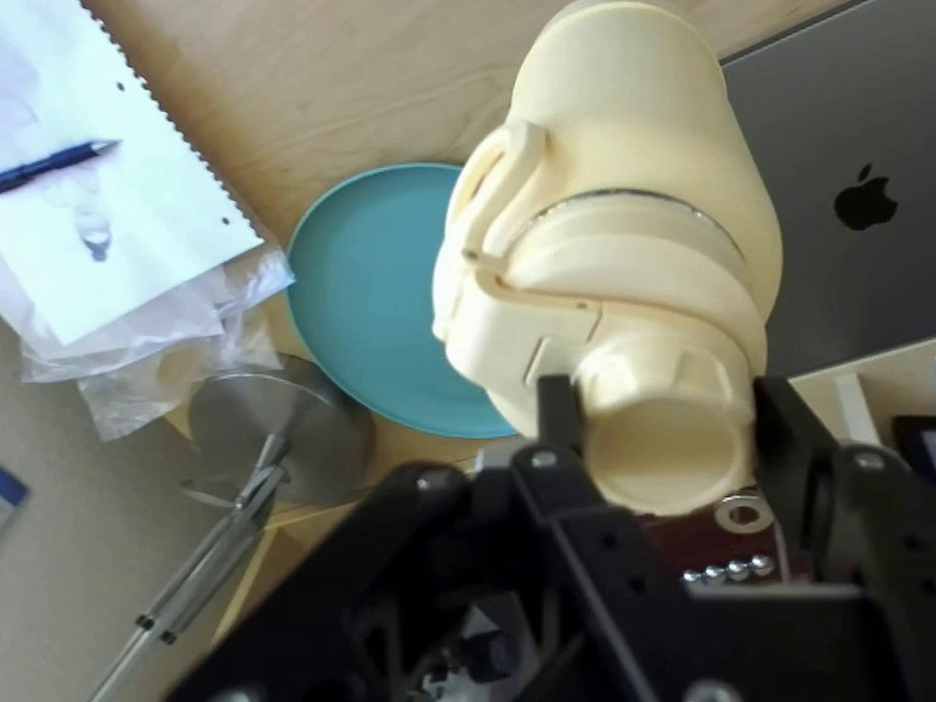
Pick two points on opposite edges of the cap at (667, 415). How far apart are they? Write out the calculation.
Actual size ~ 4.3 cm
Opposite edges: (658, 329), (678, 514)
Apparent size = sqrt((678 - 658)**2 + (514 - 329)**2) = 186 px
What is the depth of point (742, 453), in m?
0.160
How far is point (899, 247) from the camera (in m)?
0.498
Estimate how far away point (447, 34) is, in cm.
46.9
